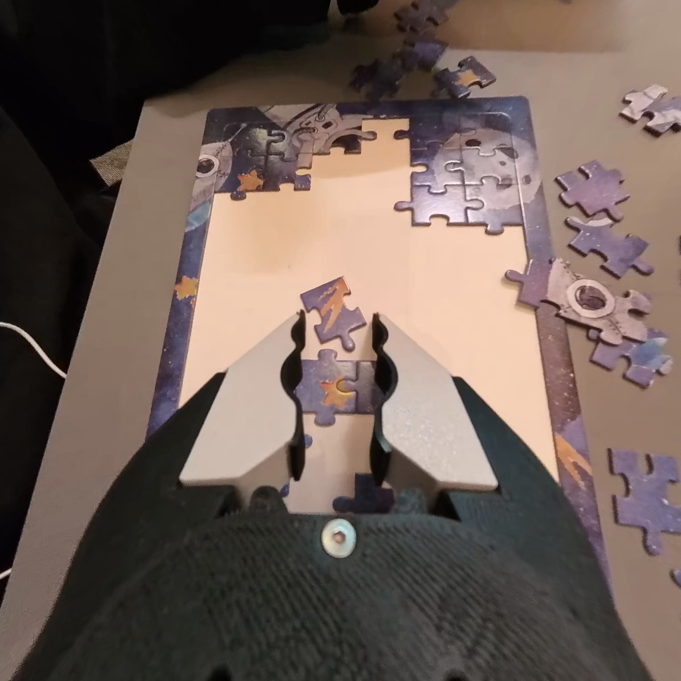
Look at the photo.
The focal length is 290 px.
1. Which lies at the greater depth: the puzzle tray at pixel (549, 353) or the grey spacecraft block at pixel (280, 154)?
the grey spacecraft block
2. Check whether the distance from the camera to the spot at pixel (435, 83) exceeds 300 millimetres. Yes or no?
no
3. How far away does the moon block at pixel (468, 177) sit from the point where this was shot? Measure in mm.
175 millimetres
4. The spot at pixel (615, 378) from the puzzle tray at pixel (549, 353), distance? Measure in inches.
1.3 inches
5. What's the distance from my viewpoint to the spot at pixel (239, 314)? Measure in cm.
16.1 centimetres
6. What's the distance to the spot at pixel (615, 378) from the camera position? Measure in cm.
14.1 centimetres
